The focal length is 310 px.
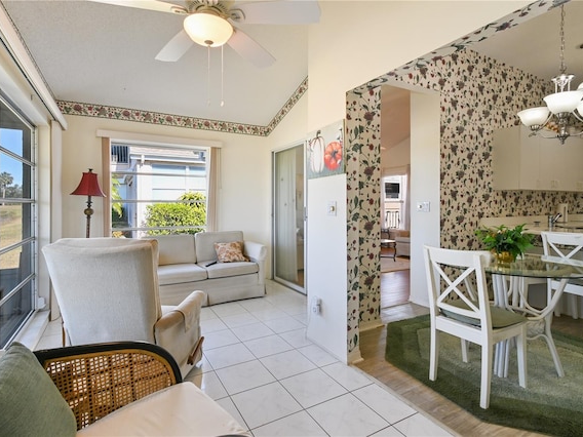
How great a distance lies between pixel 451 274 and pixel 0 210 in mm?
4356

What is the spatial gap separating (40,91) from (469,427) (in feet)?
13.1

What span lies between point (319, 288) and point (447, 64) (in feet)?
9.66

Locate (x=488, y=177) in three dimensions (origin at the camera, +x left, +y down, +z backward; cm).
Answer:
(-247, -51, -385)

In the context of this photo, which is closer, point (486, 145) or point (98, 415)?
point (98, 415)

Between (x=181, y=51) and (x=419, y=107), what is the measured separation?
2.67 meters

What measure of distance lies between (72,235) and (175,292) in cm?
154

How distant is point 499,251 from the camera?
7.52ft

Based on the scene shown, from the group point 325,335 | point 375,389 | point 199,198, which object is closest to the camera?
point 375,389

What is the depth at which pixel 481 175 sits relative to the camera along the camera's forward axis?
12.4ft

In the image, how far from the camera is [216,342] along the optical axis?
2813 mm

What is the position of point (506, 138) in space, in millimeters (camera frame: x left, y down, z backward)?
(-2643, -977, -3766)

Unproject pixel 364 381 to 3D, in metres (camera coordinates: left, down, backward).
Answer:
(-0.52, 1.15, -2.17)

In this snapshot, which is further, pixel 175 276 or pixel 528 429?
pixel 175 276

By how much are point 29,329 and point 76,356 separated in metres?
2.28

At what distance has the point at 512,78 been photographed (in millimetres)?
4138

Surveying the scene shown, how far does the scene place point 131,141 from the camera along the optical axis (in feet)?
13.8

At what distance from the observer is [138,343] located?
1.40 metres

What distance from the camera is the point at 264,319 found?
3.37m

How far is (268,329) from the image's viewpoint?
3.08 meters

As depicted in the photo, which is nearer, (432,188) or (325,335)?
(325,335)

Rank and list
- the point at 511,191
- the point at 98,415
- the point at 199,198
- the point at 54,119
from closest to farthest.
the point at 98,415 < the point at 54,119 < the point at 511,191 < the point at 199,198

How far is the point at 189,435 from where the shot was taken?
1096 millimetres
